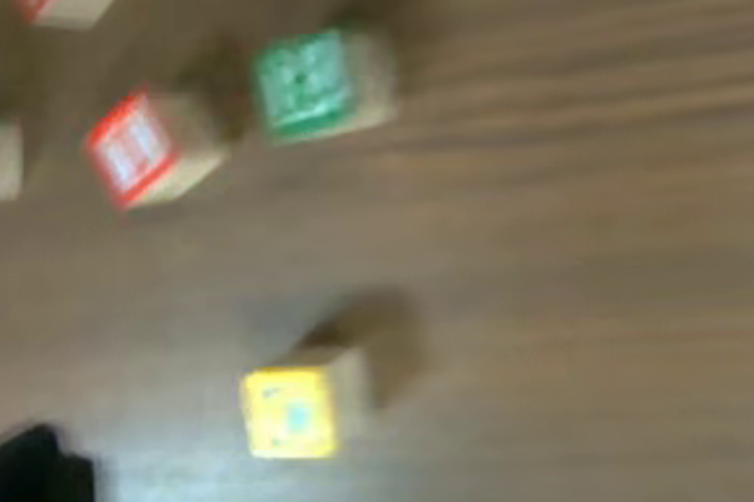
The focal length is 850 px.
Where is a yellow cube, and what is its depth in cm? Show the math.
Pixel: (305, 391)
Endpoints: (243, 403), (367, 403)
Apparent size = 367 - 243 = 124 px
Actual size ≈ 4.5 cm
Distance = focal length × actual size / apparent size = 850 × 4.5 / 124 = 30.8 cm
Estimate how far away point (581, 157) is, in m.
0.28
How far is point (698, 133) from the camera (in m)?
0.27
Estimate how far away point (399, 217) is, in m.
0.30
